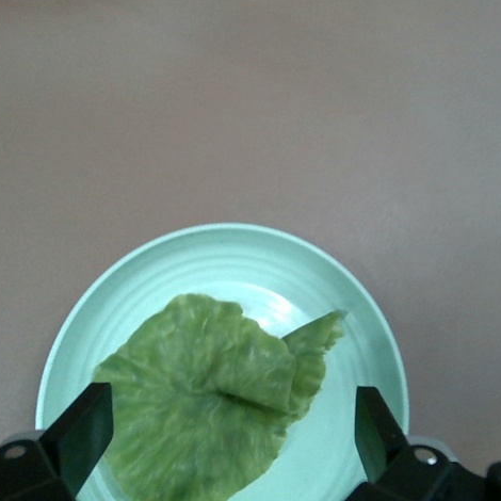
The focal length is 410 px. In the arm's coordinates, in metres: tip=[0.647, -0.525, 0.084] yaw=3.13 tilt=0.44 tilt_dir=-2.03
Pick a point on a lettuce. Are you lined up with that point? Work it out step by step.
Lettuce: pixel (214, 406)
Spot straight below the gripper: (216, 398)
Gap right in the image ≈ -0.001 m
Gap up in the image ≈ -0.005 m
Image right, in the arm's axes = (cos(yaw), sin(yaw)) = (cos(3.13), sin(3.13)) = (-1.000, 0.012)
Image up, in the arm's axes = (-sin(yaw), cos(yaw)) = (-0.012, -1.000)
Move = gap right × image right + gap up × image up = -0.001 × (-1.000, 0.012) + (-0.005) × (-0.012, -1.000) = (0.001, 0.005) m
New position = tip + move = (0.647, -0.525) + (0.001, 0.005) = (0.648, -0.520) m
Length of the move = √(0.001² + 0.005²) = 0.005 m
Lined up (within 0.02 m)? 0.005 < 0.02, so yes
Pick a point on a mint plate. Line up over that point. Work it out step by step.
Mint plate: pixel (226, 236)
Spot straight below the gripper: (216, 398)
Gap right in the image ≈ 0.005 m
Gap up in the image ≈ 0.096 m
Image right, in the arm's axes = (cos(yaw), sin(yaw)) = (cos(3.13), sin(3.13)) = (-1.000, 0.012)
Image up, in the arm's axes = (-sin(yaw), cos(yaw)) = (-0.012, -1.000)
Move = gap right × image right + gap up × image up = 0.005 × (-1.000, 0.012) + 0.096 × (-0.012, -1.000) = (-0.006, -0.096) m
New position = tip + move = (0.647, -0.525) + (-0.006, -0.096) = (0.641, -0.621) m
Length of the move = √((-0.006)² + (-0.096)²) = 0.096 m
Lined up to begin with (within 0.02 m)? 0.096 ≥ 0.02, so no
